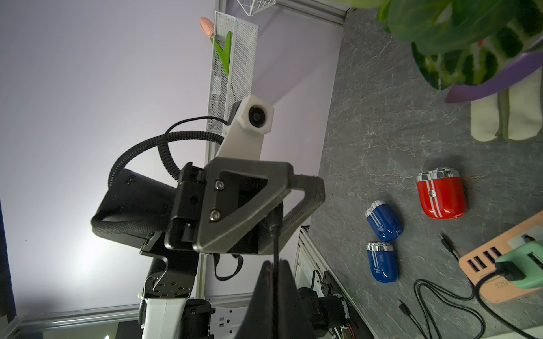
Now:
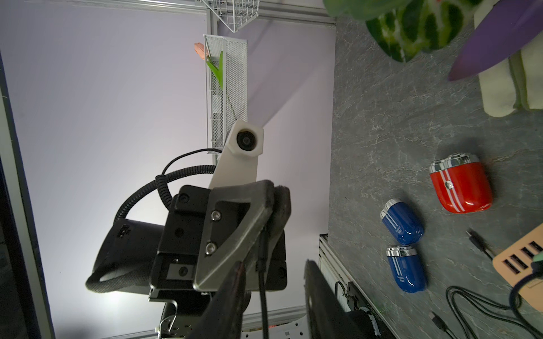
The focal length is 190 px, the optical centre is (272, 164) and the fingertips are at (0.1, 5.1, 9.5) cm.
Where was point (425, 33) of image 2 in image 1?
[462, 69]
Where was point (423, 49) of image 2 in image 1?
[458, 82]
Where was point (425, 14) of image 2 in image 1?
[465, 54]
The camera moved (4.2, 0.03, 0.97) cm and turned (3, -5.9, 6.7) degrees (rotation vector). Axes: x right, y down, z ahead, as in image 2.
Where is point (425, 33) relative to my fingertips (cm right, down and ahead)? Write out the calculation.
Same point in image 1: (462, 69)
Lens distortion: small
With the camera's turn undone = (462, 69) rotated by (-3, 5.9, -6.7) degrees = (485, 47)
Disparity in x = 485 - 425 = 60 px
Pixels from centre = 485 - 272 = 213 px
Depth = (focal length * move right - pixels from centre * move ahead) / disparity = (190 * 4.2 - 213 * 0.97) / 60 = (798 - 206.61) / 60 = 591.39 / 60 = 9.9 cm
Right of the camera ≈ 7.9 cm
Down from the camera ≈ -6.4 cm
Offset = (right, down, depth) - fingertips = (7.9, -6.4, 9.9) - (0.1, 5.1, 9.5) = (7.8, -11.5, 0.4) cm
Between the fingers? no
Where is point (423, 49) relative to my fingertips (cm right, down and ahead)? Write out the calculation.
Same point in image 1: (458, 82)
Lens distortion: small
With the camera's turn undone = (458, 82) rotated by (-3, 5.9, -6.7) degrees = (483, 61)
Disparity in x = 483 - 423 = 60 px
Pixels from centre = 483 - 272 = 211 px
Depth = (focal length * move right - pixels from centre * move ahead) / disparity = (190 * 4.2 - 211 * 0.97) / 60 = (798 - 204.67) / 60 = 593.33 / 60 = 9.9 cm
Right of the camera ≈ 7.8 cm
Down from the camera ≈ -5.6 cm
Offset = (right, down, depth) - fingertips = (7.8, -5.6, 9.9) - (0.1, 5.1, 9.5) = (7.7, -10.7, 0.4) cm
Between the fingers? no
